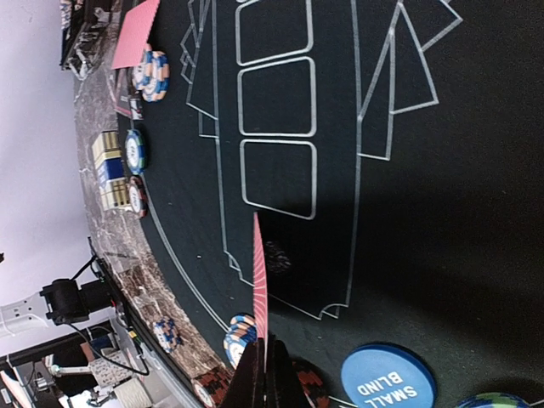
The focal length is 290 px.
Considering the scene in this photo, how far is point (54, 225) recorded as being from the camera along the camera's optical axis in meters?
0.607

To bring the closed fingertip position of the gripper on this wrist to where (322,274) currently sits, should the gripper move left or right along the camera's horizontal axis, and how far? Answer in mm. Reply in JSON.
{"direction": "right", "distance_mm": 25}

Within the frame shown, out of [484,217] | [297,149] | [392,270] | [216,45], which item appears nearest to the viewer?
[484,217]

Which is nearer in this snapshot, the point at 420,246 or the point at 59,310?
the point at 420,246

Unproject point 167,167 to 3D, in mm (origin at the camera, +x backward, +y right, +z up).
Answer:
(-214, -74, 29)

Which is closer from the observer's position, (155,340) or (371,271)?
(371,271)

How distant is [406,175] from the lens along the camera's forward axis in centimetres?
8.9

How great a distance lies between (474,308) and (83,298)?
609 mm

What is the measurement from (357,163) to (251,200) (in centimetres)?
6.4

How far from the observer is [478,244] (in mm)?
74

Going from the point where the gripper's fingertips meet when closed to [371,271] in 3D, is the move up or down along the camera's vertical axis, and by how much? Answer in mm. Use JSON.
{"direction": "up", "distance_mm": 26}

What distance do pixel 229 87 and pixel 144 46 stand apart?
0.106m

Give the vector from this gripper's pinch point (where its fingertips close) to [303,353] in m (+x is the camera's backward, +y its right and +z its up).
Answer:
(-0.052, 0.021, -0.030)

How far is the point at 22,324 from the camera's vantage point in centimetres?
37.3

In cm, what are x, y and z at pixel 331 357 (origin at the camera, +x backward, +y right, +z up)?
(-13.1, 3.4, -7.7)

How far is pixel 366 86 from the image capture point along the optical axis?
0.301 feet

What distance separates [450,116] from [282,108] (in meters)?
0.070

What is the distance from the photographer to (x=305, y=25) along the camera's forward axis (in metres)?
0.102

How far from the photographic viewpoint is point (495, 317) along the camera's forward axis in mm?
71

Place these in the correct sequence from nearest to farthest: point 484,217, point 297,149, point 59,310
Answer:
point 484,217
point 297,149
point 59,310

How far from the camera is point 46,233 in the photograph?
1.947 feet

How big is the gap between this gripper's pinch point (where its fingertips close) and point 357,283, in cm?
4.7

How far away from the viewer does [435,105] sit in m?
0.076

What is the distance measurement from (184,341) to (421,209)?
28.7 centimetres

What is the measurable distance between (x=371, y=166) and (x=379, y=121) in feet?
0.053

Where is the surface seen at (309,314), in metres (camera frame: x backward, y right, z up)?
(-0.136, 0.023, -0.055)

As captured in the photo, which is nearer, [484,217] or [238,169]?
[484,217]
